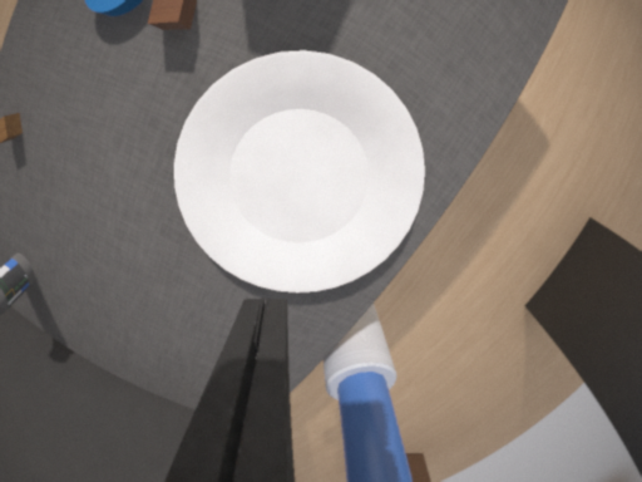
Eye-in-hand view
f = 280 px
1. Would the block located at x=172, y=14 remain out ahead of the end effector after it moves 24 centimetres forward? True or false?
false
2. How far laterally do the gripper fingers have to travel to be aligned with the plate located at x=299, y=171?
1.0 centimetres to the right
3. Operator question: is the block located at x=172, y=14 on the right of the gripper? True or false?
false
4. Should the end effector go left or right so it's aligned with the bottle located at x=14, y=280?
left
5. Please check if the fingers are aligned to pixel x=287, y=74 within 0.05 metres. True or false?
false
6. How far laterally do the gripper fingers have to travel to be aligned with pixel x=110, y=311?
22.7 centimetres to the left
